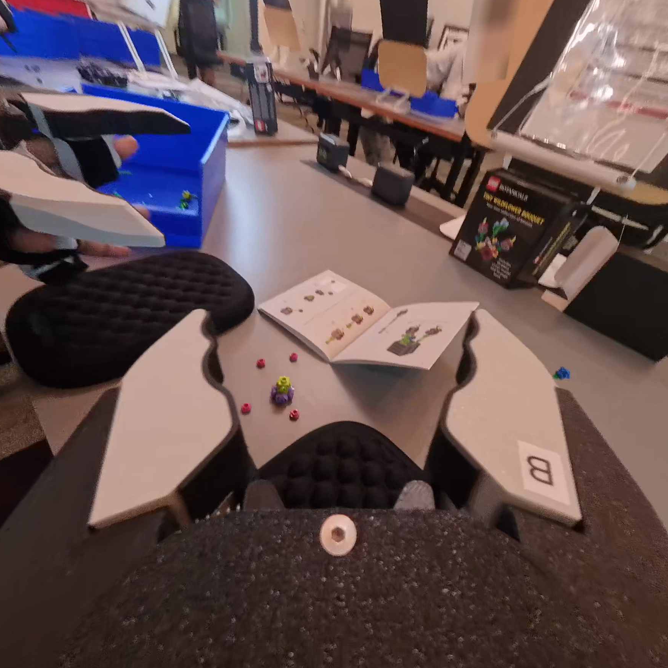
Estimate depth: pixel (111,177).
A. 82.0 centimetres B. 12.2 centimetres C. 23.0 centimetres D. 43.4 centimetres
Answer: C. 23.0 centimetres
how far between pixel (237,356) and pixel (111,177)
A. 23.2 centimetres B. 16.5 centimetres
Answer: B. 16.5 centimetres
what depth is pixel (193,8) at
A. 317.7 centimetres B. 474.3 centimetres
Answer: A. 317.7 centimetres
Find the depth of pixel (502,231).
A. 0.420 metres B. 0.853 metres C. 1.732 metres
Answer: A. 0.420 metres
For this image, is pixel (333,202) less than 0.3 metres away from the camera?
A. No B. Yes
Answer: A. No
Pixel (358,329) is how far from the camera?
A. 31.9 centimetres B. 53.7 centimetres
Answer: A. 31.9 centimetres
